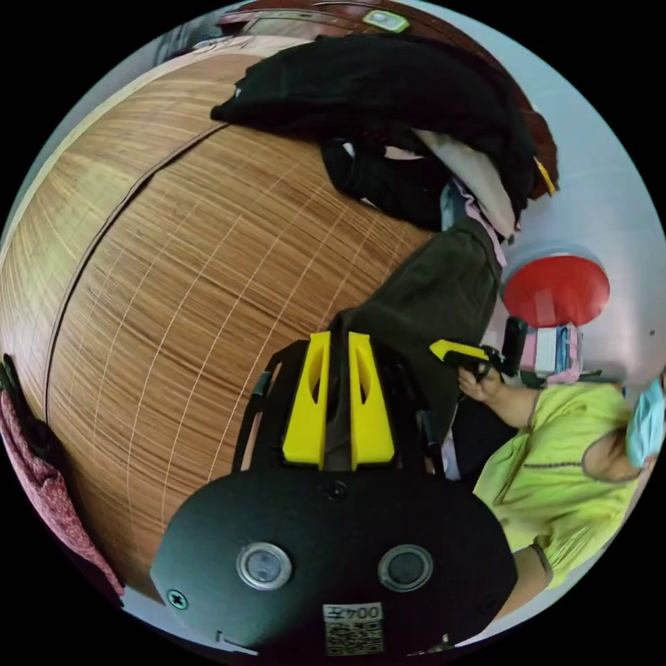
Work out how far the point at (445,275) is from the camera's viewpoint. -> about 29.9 centimetres
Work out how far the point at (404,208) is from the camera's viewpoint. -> about 30.9 centimetres
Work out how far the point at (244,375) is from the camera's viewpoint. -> about 20.6 centimetres
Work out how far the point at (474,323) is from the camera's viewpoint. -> about 34.7 centimetres
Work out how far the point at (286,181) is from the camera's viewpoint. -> about 22.9 centimetres
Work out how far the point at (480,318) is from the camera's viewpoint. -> about 35.4 centimetres
